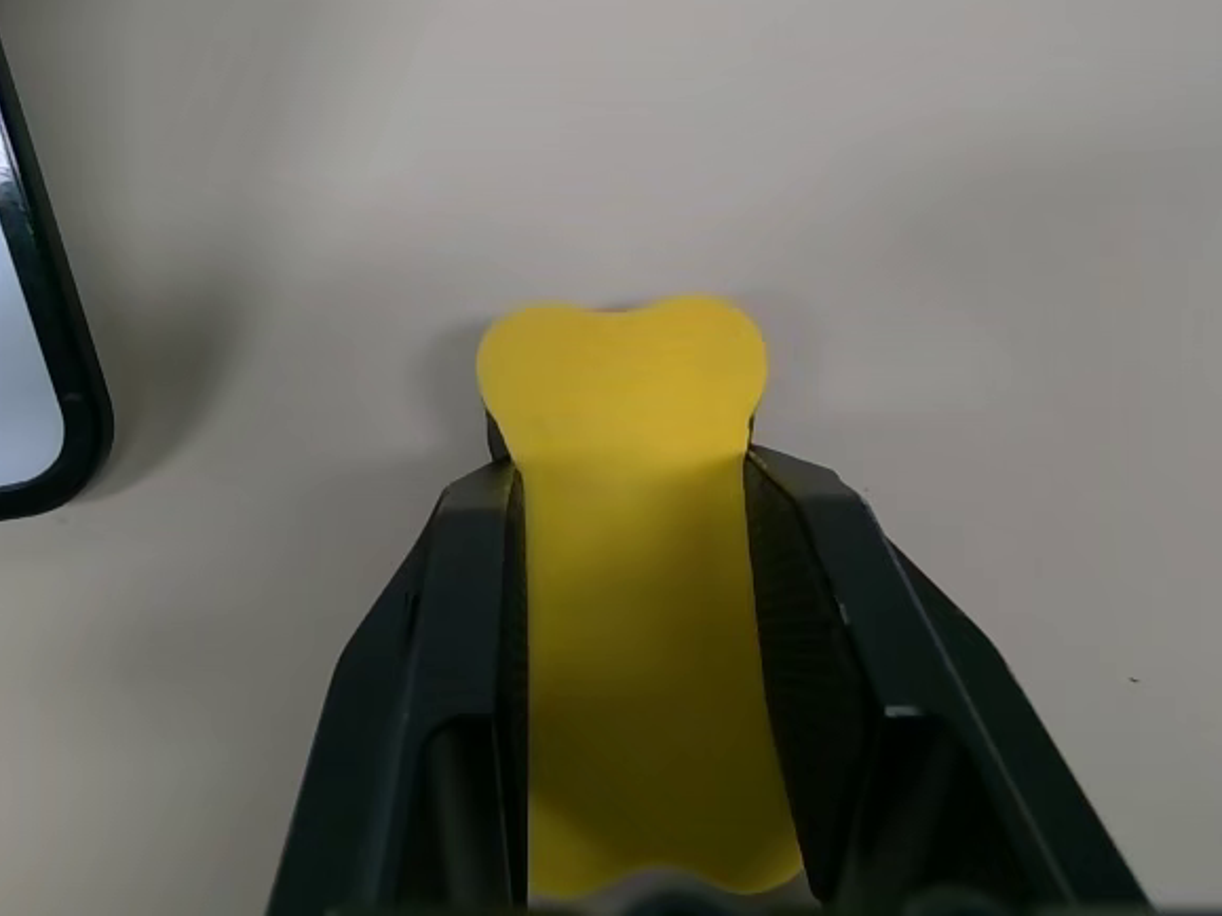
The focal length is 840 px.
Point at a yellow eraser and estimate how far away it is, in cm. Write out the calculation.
Pixel: (625, 539)
Edge pixels: (618, 312), (657, 866)
Apparent size = √((657 − 618)² + (866 − 312)²) = 555 px
True size ≈ 6.0 cm
Depth = focal length × true size ÷ apparent size = 840 × 6.0 ÷ 555 = 9.1 cm
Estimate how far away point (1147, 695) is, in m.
0.110
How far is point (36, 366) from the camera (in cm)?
10.6
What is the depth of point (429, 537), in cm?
7.4
